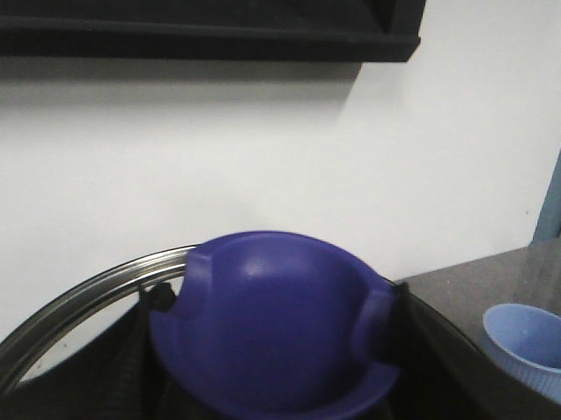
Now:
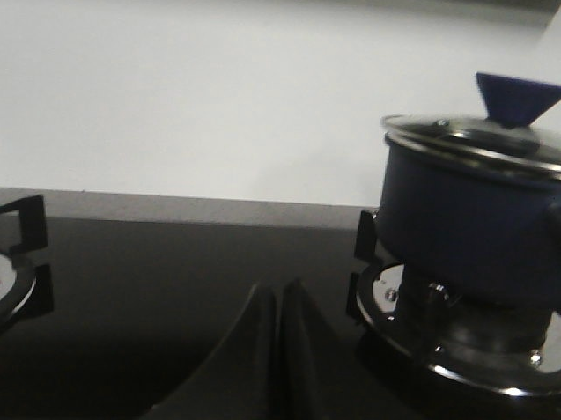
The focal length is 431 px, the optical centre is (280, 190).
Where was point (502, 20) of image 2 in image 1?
[295, 101]
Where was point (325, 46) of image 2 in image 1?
[54, 169]
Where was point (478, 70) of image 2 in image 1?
[277, 161]
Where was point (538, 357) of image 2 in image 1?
out of view
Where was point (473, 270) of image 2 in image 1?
out of view
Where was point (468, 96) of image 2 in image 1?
[270, 192]
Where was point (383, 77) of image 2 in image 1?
[156, 191]
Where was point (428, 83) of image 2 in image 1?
[219, 187]
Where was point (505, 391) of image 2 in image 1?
out of view
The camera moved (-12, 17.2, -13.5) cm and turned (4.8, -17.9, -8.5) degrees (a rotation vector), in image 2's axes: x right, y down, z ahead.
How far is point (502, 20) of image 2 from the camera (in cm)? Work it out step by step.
In image 1: (295, 101)
Lens distortion: small
Corrected for the turn = (295, 101) rotated by (-4.8, 17.9, 8.5) degrees = (446, 147)
Shift in y = 147 - 20 = 127 px
Pixels from centre = 147 - 190 = -43 px
Depth = (focal length * move down - pixels from centre * move ahead) / shift = (431 * 17.2 - (-43) * (-13.5)) / 127 = (7413.2 - 580.5) / 127 = 6832.7 / 127 = 53.8 cm
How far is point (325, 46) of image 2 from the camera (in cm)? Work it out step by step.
In image 1: (54, 169)
Lens distortion: small
Corrected for the turn = (54, 169) rotated by (-4.8, 17.9, 8.5) degrees = (208, 185)
Shift in y = 185 - 46 = 139 px
Pixels from centre = 185 - 190 = -5 px
Depth = (focal length * move down - pixels from centre * move ahead) / shift = (431 * 17.2 - (-5) * (-13.5)) / 139 = (7413.2 - 67.5) / 139 = 7345.7 / 139 = 52.8 cm
